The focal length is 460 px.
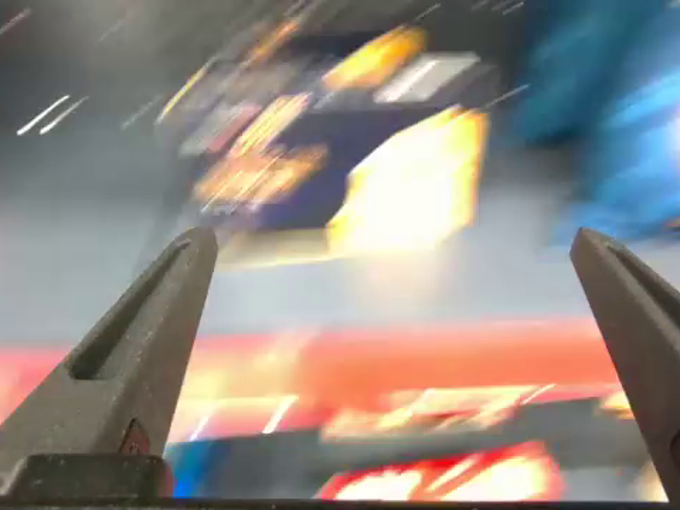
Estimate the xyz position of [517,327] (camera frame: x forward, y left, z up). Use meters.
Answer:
(0.269, -0.105, -0.043)

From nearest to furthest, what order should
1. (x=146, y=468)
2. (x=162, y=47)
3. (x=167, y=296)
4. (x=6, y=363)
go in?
1. (x=146, y=468)
2. (x=167, y=296)
3. (x=6, y=363)
4. (x=162, y=47)

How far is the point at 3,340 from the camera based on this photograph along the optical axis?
0.27 m

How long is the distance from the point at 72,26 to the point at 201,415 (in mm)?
388

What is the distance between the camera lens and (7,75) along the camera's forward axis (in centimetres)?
46.2

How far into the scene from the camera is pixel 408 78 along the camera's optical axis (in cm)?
27.1

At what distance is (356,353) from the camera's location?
0.27 meters

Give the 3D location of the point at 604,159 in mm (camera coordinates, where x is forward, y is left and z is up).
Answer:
(304, -180, 65)

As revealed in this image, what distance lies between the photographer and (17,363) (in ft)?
0.87

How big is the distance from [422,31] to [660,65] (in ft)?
0.81

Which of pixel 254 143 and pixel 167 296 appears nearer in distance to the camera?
pixel 167 296

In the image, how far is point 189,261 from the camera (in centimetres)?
10.7

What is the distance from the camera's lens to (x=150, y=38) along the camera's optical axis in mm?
450

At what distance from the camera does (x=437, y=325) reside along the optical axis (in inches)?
10.71

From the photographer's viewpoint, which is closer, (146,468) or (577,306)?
(146,468)

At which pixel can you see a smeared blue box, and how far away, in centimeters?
[339,156], 30.4 centimeters

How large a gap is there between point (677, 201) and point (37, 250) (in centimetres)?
43.3

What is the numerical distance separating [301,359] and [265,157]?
12.8 cm
